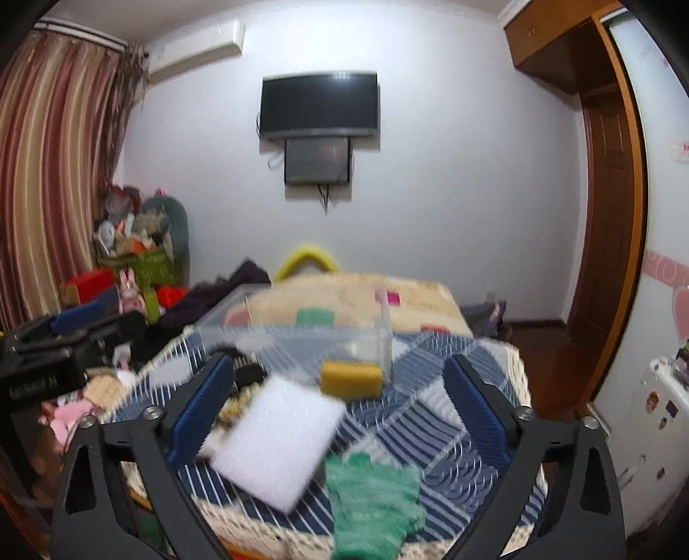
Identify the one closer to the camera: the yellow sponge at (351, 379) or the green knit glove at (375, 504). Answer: The green knit glove
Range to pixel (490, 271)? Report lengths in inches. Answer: 64.8in
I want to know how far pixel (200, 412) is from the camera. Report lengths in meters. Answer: 0.079m
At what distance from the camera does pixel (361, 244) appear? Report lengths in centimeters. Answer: 166.0cm
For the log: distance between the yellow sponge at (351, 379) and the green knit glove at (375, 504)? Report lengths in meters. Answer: 0.141m
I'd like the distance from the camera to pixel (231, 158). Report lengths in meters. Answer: 1.529m
